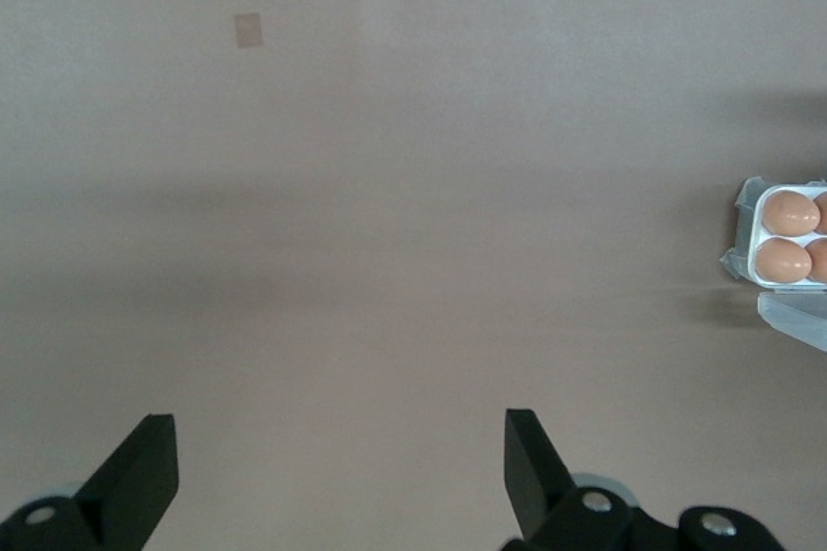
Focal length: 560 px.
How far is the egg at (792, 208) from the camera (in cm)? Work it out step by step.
Actual span ~ 3.8 cm
Opposite edges: (787, 234), (795, 194)
Span in pixels = sqrt((795 - 787)**2 + (234 - 194)**2) = 41 px
Depth = focal length * actual span / span in pixels = 560 * 3.8 / 41 = 51.9 cm
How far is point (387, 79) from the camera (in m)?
0.517
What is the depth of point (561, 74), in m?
0.518
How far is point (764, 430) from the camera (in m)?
0.591
